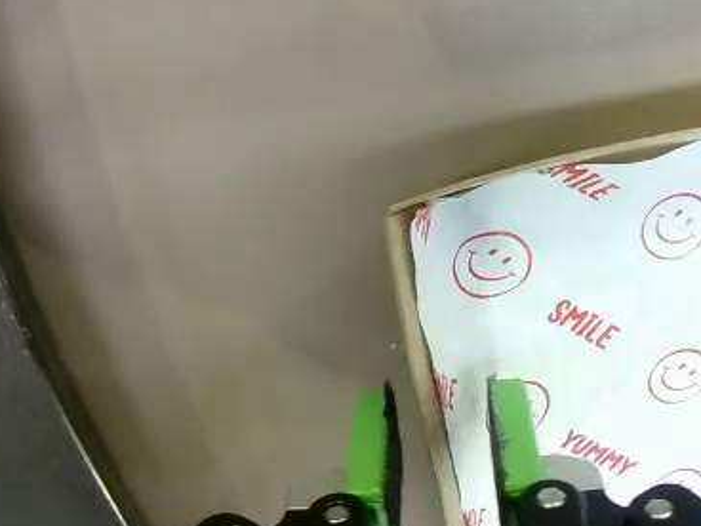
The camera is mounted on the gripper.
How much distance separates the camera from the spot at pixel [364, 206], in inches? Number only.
6.1
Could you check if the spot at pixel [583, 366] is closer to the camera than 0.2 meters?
Yes.
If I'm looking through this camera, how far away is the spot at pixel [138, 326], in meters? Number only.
0.176
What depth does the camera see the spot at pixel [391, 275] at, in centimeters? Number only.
16.2
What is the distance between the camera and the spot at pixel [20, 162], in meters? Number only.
0.161
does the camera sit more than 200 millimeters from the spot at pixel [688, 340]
No.
